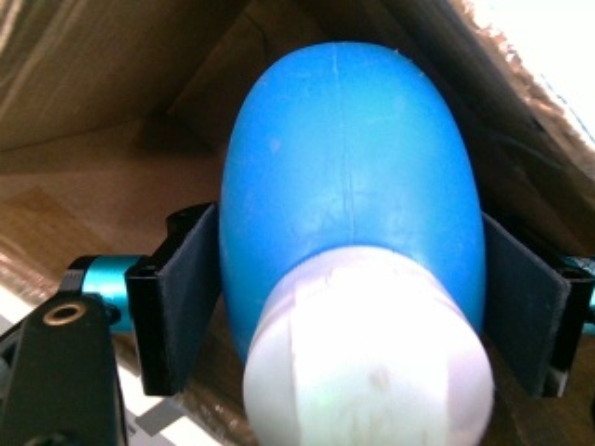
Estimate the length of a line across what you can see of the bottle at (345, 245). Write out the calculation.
True span: about 5.1 cm
Endpoints: (222, 253), (482, 238)
Apparent span = sqrt((482 - 222)^2 + (253 - 238)^2) = 260 px
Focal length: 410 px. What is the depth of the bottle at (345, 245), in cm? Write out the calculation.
Distance = focal length * true span / apparent span = 410 * 5.1 / 260 = 8.0 cm
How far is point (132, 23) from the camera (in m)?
0.111
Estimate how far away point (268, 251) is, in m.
0.073
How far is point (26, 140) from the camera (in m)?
0.106
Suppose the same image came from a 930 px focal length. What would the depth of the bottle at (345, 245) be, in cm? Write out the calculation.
Distance = focal length * true span / apparent span = 930 * 5.1 / 260 = 18.2 cm
